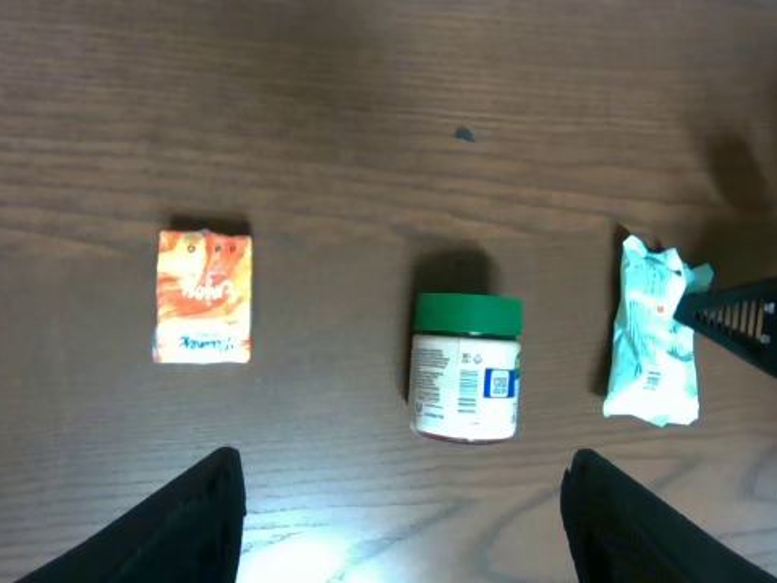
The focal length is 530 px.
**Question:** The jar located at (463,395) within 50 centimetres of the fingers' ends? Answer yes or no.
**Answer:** yes

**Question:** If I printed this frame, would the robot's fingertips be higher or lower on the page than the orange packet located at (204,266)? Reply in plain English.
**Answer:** In the frame, the robot's fingertips appear lower than the orange packet located at (204,266).

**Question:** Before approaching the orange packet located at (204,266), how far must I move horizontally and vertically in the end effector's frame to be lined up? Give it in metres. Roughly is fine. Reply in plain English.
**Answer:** Aligning the claw with the orange packet located at (204,266) in the tool frame takes 0.11 metres left and 0.05 metres down.

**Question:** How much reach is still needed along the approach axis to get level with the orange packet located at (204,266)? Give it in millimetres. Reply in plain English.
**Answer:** Along the gripper's pointing direction, the orange packet located at (204,266) lies ahead of the fingertips by 203 millimetres.

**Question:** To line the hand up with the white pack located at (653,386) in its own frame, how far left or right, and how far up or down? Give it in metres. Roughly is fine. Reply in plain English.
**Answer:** The alignment correction needed for the white pack located at (653,386) in the end effector's frame is 0.18 metres right and 0.16 metres down.

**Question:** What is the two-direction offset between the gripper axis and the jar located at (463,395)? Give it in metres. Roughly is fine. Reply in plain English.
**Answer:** Aligning the claw with the jar located at (463,395) in the end effector's frame takes 0.04 metres right and 0.11 metres down.

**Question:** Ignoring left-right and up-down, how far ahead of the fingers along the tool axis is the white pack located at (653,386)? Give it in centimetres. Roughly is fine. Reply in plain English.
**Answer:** The along-axis distance from the fingertips to the white pack located at (653,386) works out to 24 centimetres.

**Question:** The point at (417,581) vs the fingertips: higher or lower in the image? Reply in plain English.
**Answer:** In the image, the point at (417,581) appears lower than the fingertips.

